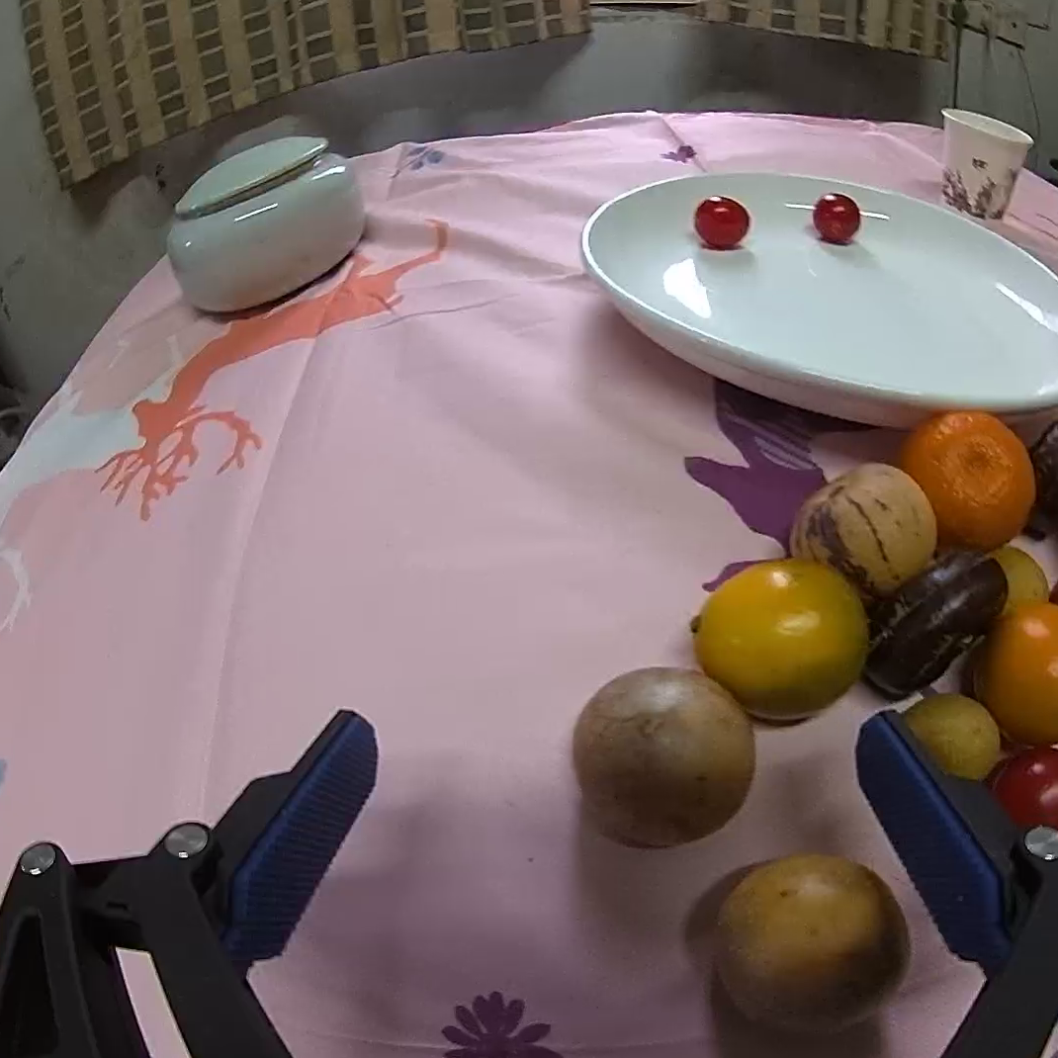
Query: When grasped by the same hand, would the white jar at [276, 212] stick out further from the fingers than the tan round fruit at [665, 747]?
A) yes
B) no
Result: A
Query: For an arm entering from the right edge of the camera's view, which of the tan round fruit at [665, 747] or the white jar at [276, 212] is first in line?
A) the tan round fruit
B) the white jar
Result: A
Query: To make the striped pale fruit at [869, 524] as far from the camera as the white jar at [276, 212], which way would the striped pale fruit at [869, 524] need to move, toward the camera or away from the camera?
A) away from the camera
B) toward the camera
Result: A
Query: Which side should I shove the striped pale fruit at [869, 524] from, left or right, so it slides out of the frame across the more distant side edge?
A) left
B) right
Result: B
